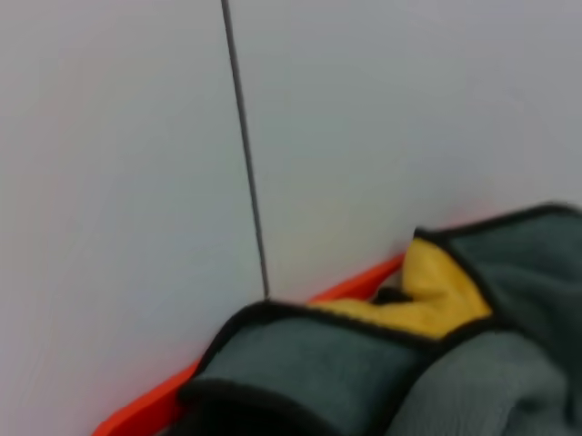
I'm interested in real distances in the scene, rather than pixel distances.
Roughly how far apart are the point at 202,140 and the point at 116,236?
6.7 centimetres

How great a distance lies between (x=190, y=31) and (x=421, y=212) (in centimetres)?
23.5

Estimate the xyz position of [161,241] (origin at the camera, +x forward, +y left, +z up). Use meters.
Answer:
(0.303, 0.068, -0.011)

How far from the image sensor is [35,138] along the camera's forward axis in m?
0.25

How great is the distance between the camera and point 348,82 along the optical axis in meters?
0.34

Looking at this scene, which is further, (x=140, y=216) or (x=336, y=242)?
(x=336, y=242)

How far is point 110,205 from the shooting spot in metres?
0.28

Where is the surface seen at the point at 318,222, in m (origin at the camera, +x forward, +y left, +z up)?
(0.369, -0.023, -0.002)

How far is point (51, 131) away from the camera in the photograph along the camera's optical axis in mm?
251

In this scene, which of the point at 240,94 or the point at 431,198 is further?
the point at 431,198

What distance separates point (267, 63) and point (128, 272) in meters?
0.14

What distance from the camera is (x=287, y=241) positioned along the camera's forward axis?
1.175ft

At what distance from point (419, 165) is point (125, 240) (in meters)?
0.22

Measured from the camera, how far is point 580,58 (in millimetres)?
471

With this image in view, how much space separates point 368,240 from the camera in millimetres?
403

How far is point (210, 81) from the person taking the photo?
0.28 meters

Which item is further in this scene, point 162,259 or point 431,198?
point 431,198

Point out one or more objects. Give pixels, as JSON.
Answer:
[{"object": "towel", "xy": [318, 364]}]
